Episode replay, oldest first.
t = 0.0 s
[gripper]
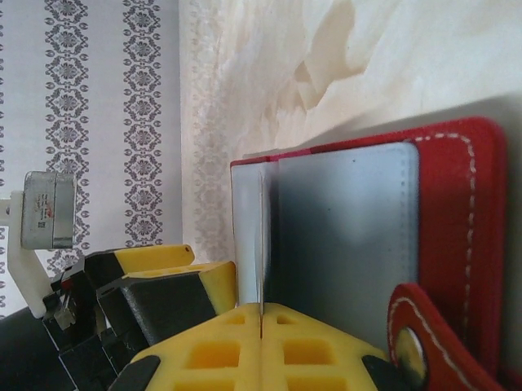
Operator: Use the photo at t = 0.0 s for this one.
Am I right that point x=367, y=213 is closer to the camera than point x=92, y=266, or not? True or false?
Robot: true
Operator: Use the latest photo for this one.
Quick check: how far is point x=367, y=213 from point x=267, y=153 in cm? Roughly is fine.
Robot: I get 9 cm.
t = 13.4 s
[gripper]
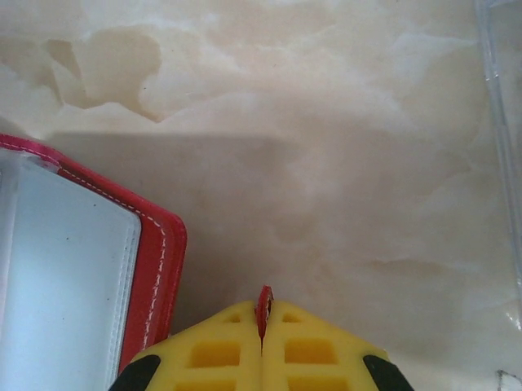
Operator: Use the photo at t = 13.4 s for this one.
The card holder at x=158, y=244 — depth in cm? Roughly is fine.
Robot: Estimated at 9 cm.
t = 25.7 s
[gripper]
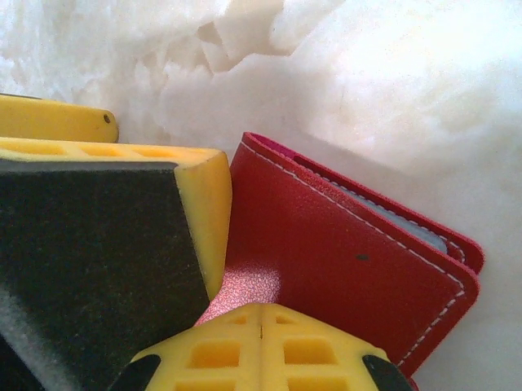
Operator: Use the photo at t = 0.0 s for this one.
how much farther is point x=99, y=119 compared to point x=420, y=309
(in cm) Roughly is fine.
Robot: Roughly 55 cm farther from the camera.
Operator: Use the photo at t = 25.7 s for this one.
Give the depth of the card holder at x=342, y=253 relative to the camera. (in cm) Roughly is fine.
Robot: That's 8 cm.
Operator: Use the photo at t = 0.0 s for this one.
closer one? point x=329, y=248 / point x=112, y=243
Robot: Going with point x=329, y=248.
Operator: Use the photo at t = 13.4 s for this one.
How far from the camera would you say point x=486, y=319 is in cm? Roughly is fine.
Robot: It's about 9 cm away.
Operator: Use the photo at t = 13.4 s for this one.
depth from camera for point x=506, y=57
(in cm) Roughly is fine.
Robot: The camera is 9 cm from point x=506, y=57.
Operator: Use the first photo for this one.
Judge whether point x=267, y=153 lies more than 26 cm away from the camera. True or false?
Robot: false
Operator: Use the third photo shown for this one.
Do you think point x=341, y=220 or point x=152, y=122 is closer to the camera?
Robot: Closer: point x=341, y=220
